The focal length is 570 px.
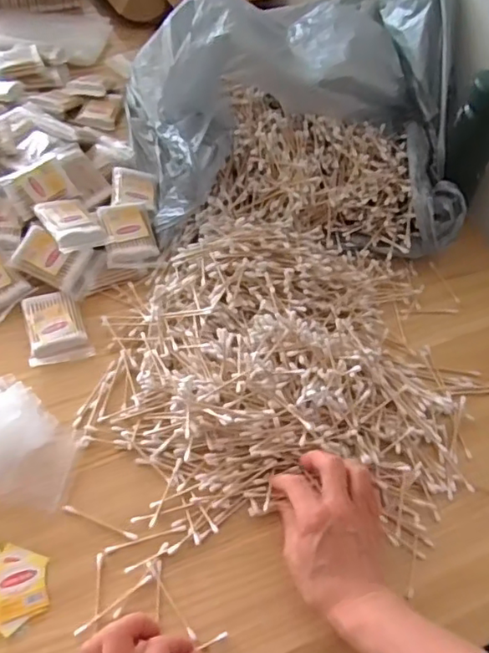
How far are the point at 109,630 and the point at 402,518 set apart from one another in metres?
0.26

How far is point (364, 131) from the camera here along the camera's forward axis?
2.249ft

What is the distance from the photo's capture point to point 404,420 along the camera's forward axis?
21.22 inches

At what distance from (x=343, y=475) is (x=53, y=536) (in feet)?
0.81

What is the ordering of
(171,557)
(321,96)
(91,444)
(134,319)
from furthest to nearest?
(321,96), (134,319), (91,444), (171,557)

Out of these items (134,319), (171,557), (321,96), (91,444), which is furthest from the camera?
(321,96)

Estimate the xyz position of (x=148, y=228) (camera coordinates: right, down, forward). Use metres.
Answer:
(-0.108, -0.110, 0.645)

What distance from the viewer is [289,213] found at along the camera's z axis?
658mm

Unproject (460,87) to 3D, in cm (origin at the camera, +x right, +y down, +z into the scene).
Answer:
(26.5, -29.4, 70.8)

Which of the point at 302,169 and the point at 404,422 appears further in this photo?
the point at 302,169

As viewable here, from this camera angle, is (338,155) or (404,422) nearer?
(404,422)

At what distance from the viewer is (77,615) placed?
0.44m

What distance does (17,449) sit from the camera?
501 millimetres

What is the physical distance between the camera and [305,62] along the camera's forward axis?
682mm

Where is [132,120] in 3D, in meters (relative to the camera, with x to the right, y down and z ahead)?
(-0.145, -0.266, 0.745)

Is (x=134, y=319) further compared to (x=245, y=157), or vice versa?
(x=245, y=157)

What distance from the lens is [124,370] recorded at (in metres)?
0.57

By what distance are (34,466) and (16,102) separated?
1.673 feet

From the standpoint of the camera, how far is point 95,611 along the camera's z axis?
44.5cm

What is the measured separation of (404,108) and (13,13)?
26.60 inches

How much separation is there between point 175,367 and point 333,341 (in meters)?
0.16

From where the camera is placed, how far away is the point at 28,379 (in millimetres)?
561

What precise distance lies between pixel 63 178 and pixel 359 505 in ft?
1.55
